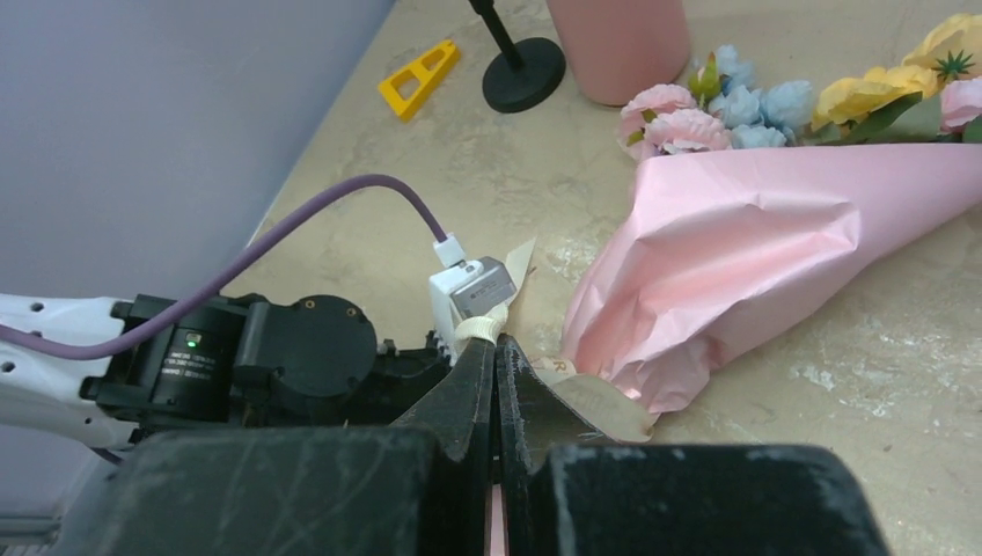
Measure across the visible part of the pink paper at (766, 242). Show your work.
Actual size ≈ 12.5 cm
Edges: (705, 153), (813, 310)
Size in the image = √((813 - 705)² + (310 - 153)²) = 191 px
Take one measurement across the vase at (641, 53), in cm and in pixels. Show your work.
Actual size ≈ 12.5 cm
Edges: (565, 53), (689, 53)
Size in the image = 689 - 565 = 124 px
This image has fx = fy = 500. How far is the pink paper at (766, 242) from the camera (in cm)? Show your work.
Distance = focal length · actual size / size in the image = 500 · 12.5 / 191 = 32.7 cm
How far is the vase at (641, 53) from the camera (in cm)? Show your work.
Distance = focal length · actual size / size in the image = 500 · 12.5 / 124 = 50.4 cm
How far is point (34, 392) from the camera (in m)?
0.258
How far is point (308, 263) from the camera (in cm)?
67.4
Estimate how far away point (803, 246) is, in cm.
30.9
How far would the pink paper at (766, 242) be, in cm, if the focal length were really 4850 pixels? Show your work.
Distance = focal length · actual size / size in the image = 4850 · 12.5 / 191 = 317.4 cm
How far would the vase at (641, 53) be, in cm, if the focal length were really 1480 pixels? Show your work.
Distance = focal length · actual size / size in the image = 1480 · 12.5 / 124 = 149.2 cm
